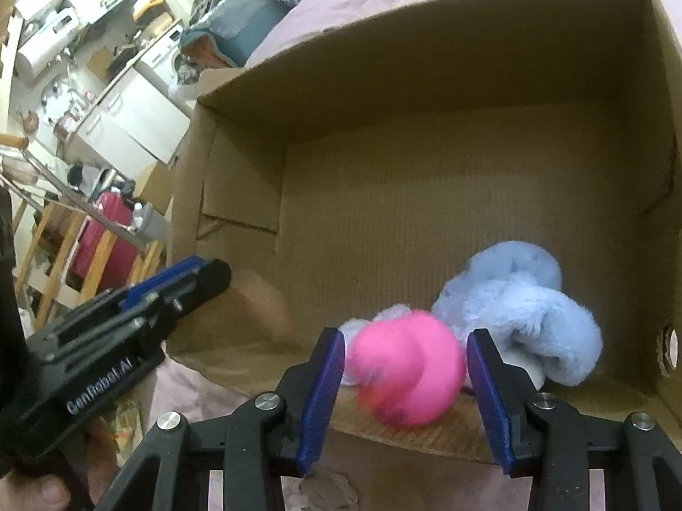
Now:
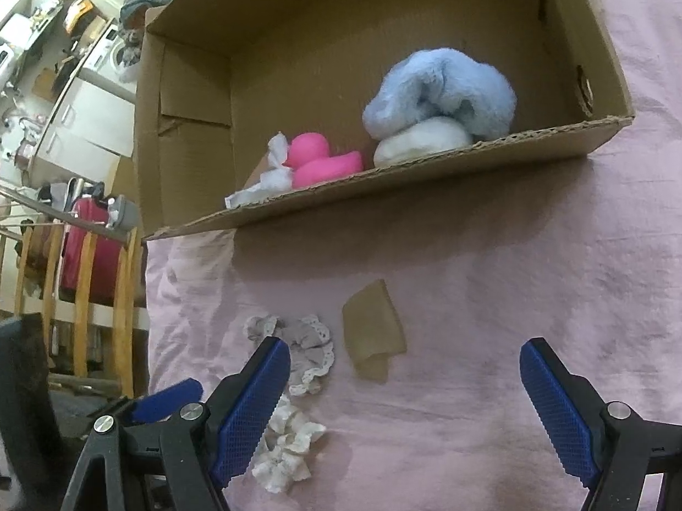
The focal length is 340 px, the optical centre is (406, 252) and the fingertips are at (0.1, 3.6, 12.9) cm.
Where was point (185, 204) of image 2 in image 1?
[215, 325]
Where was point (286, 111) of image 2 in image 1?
[341, 241]
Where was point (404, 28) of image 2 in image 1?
[492, 184]
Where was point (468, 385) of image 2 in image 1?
out of view
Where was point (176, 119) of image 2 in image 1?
[218, 220]
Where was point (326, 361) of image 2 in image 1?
out of view
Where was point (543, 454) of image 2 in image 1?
out of view
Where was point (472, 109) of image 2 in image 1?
[560, 364]
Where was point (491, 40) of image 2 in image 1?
[584, 226]
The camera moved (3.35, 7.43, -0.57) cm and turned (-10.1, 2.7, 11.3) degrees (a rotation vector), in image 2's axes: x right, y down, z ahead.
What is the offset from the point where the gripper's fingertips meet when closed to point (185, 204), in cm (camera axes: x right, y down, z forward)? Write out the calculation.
Same point in image 1: (215, 325)
Lens distortion: too large to triangulate
Depth by eye ~ 22.1 cm
Right of the camera ~ -17.2 cm
Down from the camera ~ -3.7 cm
Offset = (right, down, depth) - fingertips = (-17.2, -3.7, 22.1) - (0.1, 3.6, 12.9) = (-17.3, -7.3, 9.2) cm
Would closing now pinch that exact spot? no
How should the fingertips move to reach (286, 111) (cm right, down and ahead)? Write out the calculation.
Same point in image 1: (341, 241)
Lens distortion: too large to triangulate
Depth by eye ~ 24.3 cm
Right of the camera ~ -9.6 cm
Down from the camera ~ -11.2 cm
Offset = (right, down, depth) - fingertips = (-9.6, -11.2, 24.3) - (0.1, 3.6, 12.9) = (-9.7, -14.8, 11.4) cm
Would closing now pinch that exact spot? no
